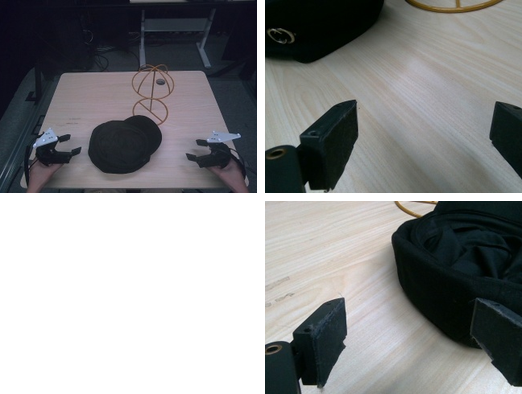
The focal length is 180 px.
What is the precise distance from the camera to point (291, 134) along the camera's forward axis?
0.520ft

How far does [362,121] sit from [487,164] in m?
0.10

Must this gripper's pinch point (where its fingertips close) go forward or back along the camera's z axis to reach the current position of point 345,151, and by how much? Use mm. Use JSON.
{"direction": "back", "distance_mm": 29}

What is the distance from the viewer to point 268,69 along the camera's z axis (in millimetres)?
218

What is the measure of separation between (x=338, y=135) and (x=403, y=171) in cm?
6.5

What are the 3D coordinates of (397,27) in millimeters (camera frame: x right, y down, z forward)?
(5, -83, 212)

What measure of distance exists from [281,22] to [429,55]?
5.77 inches

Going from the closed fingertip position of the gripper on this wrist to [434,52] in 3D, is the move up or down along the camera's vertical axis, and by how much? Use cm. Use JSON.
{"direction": "up", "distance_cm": 5.1}

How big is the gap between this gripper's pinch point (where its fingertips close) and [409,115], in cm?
3.4

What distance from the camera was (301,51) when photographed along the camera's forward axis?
19.9cm

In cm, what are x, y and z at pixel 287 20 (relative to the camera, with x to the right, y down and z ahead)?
(-10.1, -7.3, 17.4)

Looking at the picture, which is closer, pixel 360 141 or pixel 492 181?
pixel 492 181

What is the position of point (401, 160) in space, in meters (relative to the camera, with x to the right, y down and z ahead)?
(0.006, 0.046, 0.125)

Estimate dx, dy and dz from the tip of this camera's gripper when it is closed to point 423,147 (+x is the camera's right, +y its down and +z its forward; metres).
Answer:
(0.005, 0.031, 0.015)

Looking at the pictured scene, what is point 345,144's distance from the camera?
0.270ft

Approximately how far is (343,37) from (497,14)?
0.18 m

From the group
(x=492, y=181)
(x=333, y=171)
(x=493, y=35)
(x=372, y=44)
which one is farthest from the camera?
(x=372, y=44)

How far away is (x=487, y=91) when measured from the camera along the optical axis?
0.14 meters

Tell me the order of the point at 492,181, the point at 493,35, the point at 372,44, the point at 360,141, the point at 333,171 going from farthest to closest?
the point at 372,44
the point at 493,35
the point at 360,141
the point at 492,181
the point at 333,171

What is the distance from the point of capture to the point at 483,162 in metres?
0.11

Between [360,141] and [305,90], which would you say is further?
[305,90]

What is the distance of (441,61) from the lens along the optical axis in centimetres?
16.8

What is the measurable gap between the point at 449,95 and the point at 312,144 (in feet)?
0.37

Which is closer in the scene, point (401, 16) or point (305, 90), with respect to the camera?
point (305, 90)

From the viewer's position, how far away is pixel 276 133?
0.535ft

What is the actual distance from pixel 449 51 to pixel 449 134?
0.09m

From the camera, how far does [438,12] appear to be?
0.21 metres
